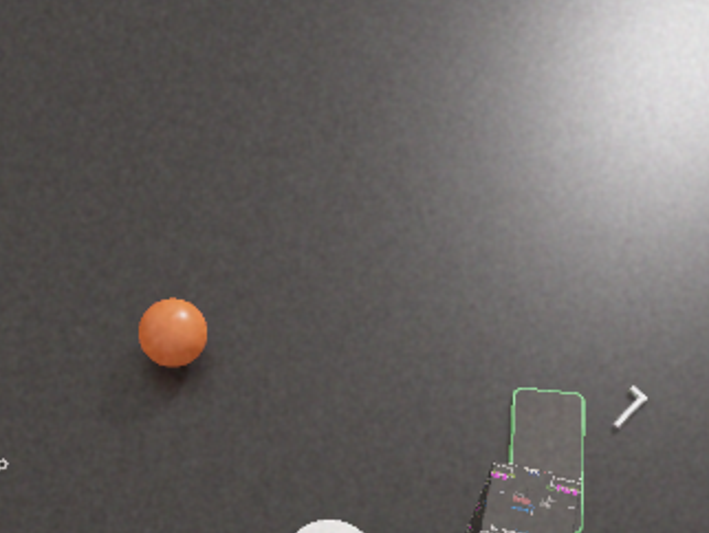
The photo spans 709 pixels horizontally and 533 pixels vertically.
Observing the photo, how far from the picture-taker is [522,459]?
1332 mm

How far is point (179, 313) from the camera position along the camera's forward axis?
132.6cm

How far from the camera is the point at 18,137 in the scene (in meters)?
1.491

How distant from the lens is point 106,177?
1473 mm

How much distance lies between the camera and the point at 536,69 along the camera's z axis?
156.8cm

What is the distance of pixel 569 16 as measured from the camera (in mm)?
1607

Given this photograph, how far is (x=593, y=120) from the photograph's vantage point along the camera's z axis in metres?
1.539

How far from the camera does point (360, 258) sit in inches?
56.69

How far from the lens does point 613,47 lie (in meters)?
1.589
